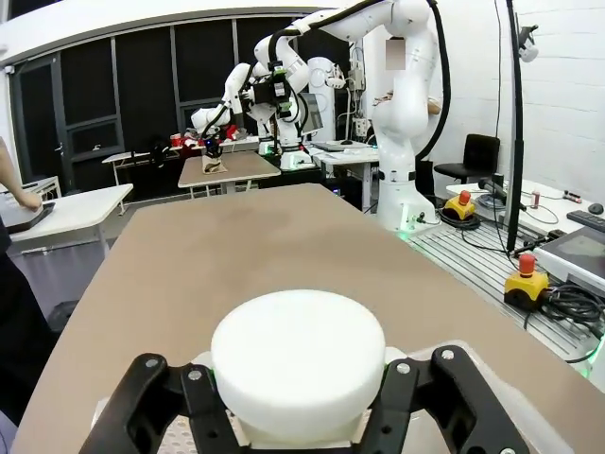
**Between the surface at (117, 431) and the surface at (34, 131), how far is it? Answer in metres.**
~5.58 m

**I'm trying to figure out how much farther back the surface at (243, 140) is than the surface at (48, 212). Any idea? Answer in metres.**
~3.19 m

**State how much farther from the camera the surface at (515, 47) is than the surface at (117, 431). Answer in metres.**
~0.50 m

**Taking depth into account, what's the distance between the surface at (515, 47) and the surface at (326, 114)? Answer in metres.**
~3.13 m

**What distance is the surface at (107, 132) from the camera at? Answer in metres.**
~4.13 m

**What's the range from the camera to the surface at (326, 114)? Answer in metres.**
~3.57 m

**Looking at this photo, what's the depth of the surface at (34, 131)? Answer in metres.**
~3.77 m

